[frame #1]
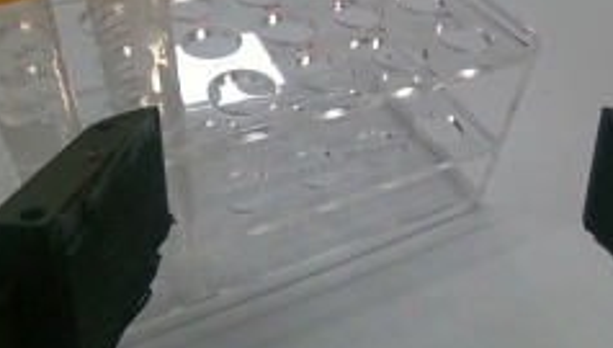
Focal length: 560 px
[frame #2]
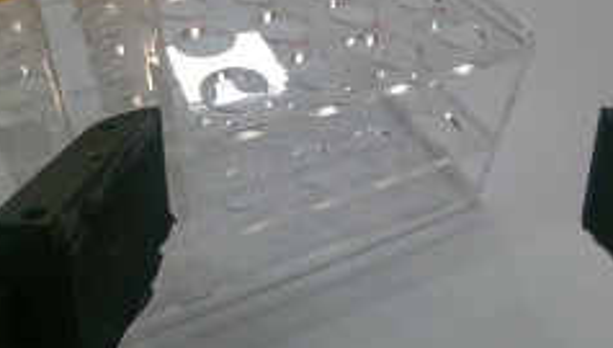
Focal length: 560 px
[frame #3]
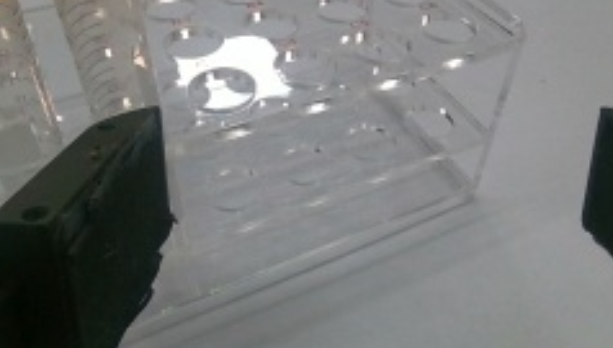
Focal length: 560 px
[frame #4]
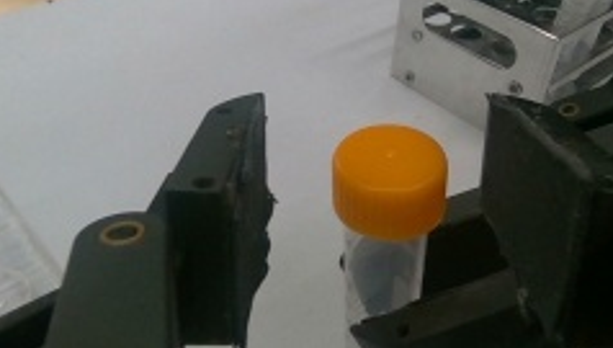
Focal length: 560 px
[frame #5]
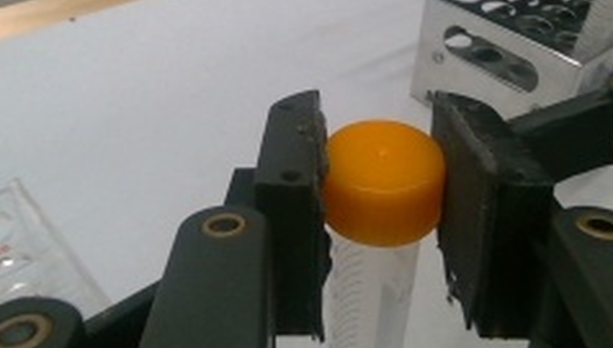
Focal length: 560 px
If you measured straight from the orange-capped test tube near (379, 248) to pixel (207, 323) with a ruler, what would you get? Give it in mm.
42

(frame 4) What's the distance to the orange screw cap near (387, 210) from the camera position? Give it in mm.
96

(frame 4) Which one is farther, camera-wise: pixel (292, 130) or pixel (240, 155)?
pixel (292, 130)

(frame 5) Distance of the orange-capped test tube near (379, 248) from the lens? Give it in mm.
93

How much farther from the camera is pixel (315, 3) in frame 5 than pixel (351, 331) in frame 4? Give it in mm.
354

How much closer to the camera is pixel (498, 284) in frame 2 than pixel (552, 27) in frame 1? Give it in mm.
119

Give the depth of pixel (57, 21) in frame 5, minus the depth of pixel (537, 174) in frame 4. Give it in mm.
389

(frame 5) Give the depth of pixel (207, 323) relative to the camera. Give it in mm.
57

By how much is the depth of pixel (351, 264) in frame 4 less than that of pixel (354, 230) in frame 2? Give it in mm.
91

